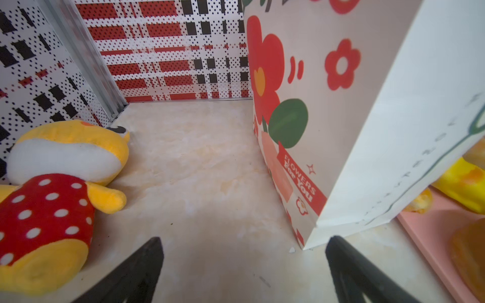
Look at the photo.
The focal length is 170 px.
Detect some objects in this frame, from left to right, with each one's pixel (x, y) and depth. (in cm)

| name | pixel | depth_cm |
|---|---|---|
| white floral gift bag | [424, 93] | 7.1 |
| pink tray | [431, 231] | 18.6 |

